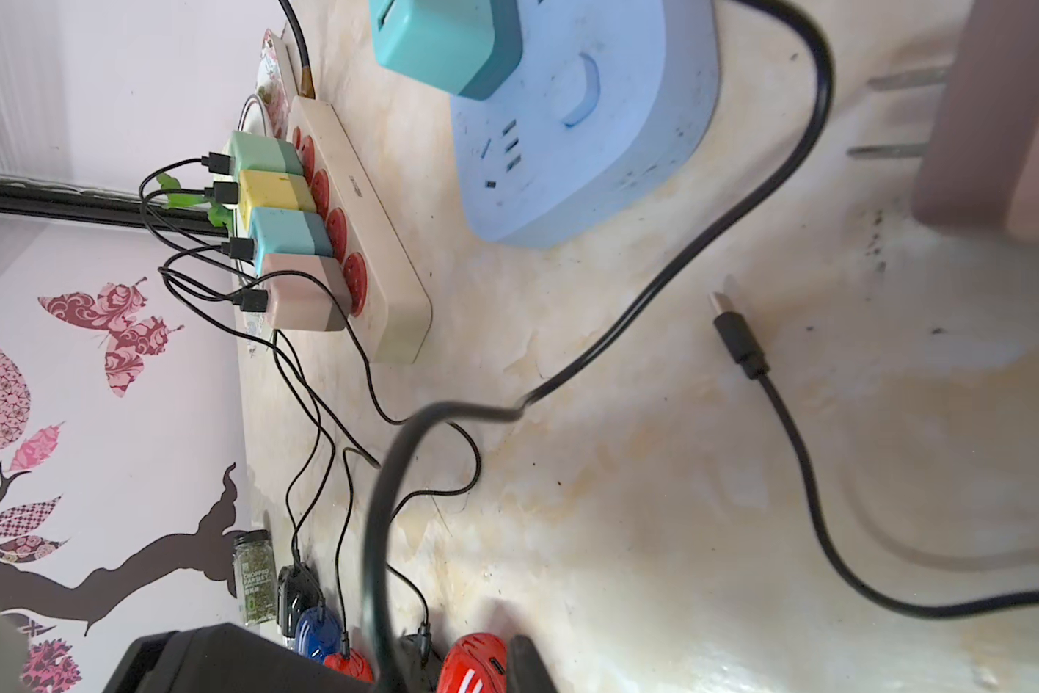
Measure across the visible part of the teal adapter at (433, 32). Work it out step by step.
True size ≈ 5.1 cm
Edges: (372, 32), (521, 32)
Apparent size = 521 − 372 = 149 px
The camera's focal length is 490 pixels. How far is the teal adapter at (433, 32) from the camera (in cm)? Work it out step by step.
Depth = focal length × true size / apparent size = 490 × 5.1 / 149 = 16.8 cm
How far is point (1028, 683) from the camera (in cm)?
10.1
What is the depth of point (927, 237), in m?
0.110
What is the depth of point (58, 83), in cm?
60.8
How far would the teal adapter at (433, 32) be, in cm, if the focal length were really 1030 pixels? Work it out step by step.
Depth = focal length × true size / apparent size = 1030 × 5.1 / 149 = 35.3 cm
